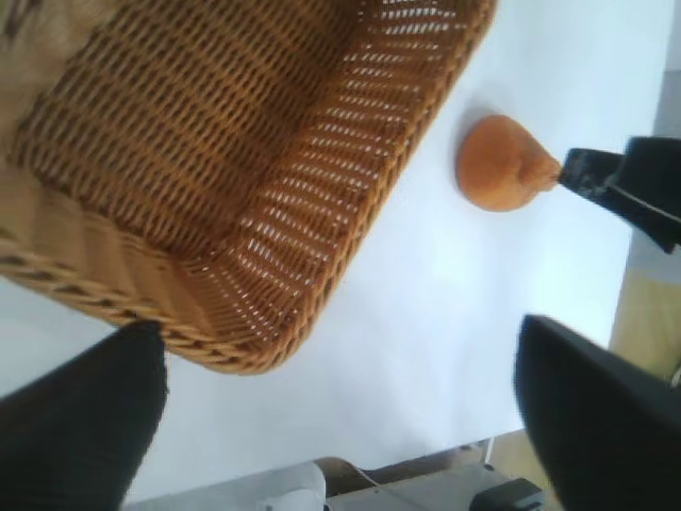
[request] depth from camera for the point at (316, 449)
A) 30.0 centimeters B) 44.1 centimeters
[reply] B)
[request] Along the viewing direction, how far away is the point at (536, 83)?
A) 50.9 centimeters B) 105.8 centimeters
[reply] A)
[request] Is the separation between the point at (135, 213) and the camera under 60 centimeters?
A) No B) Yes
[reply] B)
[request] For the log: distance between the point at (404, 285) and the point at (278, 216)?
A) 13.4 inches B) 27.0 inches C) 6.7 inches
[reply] C)
